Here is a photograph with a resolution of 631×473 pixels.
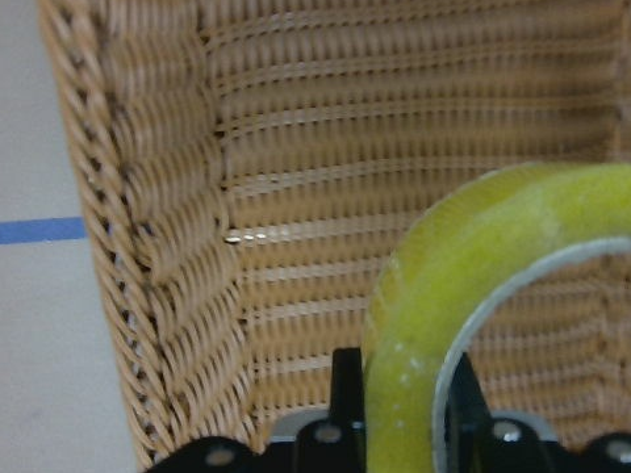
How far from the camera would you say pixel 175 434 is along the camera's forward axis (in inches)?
9.13

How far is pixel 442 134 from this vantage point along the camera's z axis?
25.1 centimetres

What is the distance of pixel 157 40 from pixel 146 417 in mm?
134

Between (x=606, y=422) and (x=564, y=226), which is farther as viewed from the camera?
(x=606, y=422)

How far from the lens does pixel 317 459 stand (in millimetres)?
103

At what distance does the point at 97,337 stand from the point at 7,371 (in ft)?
0.147

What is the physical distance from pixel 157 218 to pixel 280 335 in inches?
3.35

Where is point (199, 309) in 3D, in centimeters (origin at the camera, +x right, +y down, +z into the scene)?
(-4.5, 2.8, 24.4)

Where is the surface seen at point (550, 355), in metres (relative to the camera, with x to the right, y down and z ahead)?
(0.108, 0.055, 0.278)

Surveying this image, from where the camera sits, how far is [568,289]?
0.881 feet

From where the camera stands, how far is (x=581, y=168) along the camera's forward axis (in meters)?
0.123

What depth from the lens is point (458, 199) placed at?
136 millimetres

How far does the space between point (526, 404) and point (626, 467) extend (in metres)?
0.198

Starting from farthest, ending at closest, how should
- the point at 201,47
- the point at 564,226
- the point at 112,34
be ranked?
1. the point at 201,47
2. the point at 112,34
3. the point at 564,226

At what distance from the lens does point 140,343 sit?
0.219m

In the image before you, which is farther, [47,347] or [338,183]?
[47,347]

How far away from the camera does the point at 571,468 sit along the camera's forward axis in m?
0.102

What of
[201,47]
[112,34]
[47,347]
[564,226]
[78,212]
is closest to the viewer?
[564,226]

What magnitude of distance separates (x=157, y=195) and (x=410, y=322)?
4.95 inches

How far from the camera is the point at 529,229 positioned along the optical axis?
119 mm

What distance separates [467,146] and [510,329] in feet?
0.284

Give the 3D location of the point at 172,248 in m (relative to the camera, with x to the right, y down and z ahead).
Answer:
(-0.052, 0.005, 0.227)

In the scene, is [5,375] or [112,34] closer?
[112,34]
